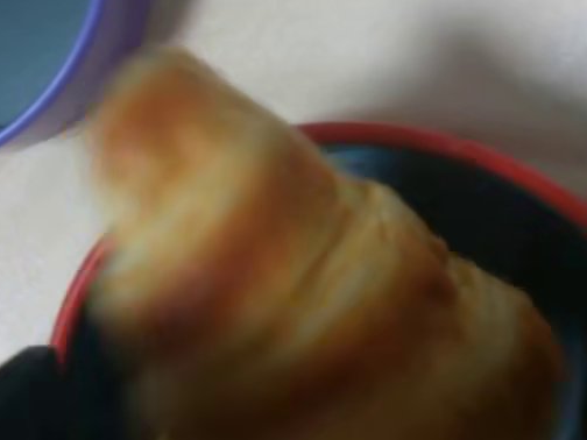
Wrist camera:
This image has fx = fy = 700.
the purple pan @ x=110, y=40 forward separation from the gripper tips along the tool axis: 0.098 meters
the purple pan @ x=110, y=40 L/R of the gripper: left
